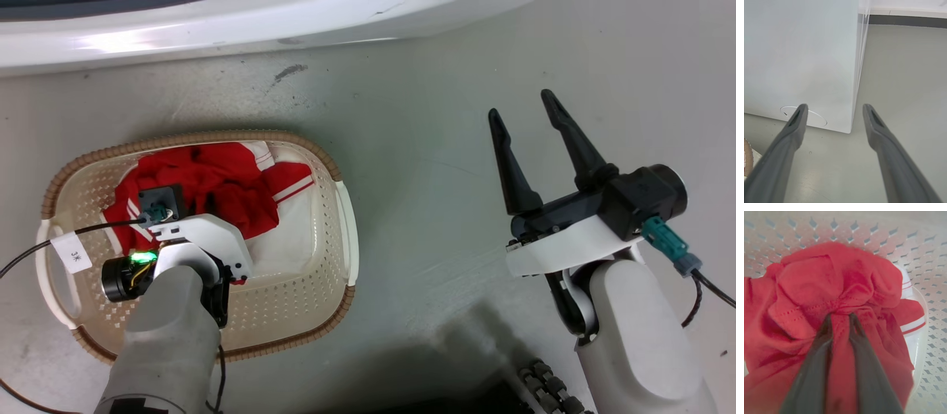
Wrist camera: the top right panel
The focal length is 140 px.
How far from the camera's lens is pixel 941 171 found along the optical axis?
13.76 inches

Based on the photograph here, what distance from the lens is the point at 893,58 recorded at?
0.566m

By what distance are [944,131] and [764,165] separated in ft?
1.528

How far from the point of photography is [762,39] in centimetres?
14.8

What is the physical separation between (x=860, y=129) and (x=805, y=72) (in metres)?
0.273

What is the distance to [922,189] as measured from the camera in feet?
0.187

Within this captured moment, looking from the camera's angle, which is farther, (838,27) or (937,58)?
(937,58)

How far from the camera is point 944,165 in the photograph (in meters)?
0.355

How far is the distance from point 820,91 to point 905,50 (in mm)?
499

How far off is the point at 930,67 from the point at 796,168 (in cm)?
56.1

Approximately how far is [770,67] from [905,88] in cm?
42.6

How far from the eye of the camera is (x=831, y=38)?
0.447 ft

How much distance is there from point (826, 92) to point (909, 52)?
496mm

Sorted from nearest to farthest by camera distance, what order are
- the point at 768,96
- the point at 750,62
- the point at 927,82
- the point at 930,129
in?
the point at 750,62, the point at 768,96, the point at 930,129, the point at 927,82

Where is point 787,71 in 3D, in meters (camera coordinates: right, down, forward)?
(-0.084, -0.043, 0.192)

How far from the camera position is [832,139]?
39.7 cm

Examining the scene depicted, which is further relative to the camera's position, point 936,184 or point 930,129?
point 930,129

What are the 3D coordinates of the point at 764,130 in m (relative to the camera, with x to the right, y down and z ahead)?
(-0.246, 0.089, 0.403)

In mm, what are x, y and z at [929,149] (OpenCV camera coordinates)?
(217, 124, 378)

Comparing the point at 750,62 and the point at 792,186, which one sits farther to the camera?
the point at 792,186

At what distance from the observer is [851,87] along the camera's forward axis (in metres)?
0.200

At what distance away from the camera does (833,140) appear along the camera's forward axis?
0.395m

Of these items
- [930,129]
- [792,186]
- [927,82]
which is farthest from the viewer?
[927,82]
